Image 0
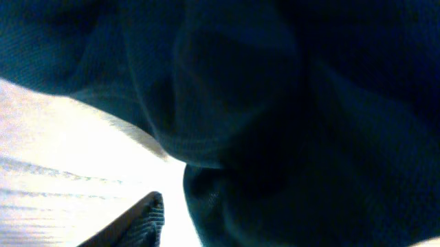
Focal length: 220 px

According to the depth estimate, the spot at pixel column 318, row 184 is 6.4 cm from the camera.
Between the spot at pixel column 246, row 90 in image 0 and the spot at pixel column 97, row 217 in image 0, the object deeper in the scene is the spot at pixel column 97, row 217 in image 0.
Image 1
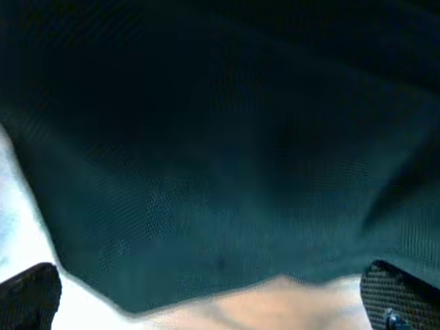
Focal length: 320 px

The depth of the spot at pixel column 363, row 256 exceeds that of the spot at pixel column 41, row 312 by 2.8 cm.
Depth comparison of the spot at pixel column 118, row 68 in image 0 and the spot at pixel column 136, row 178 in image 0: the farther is the spot at pixel column 136, row 178 in image 0.
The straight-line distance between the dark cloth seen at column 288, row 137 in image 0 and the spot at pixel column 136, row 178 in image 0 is 8.1 cm.
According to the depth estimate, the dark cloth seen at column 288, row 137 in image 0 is 7.3 cm from the camera.
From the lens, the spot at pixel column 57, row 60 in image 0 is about 7.6 cm away.
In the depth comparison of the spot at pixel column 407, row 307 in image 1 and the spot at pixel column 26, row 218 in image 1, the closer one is the spot at pixel column 407, row 307 in image 1.
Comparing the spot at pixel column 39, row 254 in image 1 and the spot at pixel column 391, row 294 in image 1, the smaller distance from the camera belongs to the spot at pixel column 391, row 294 in image 1.
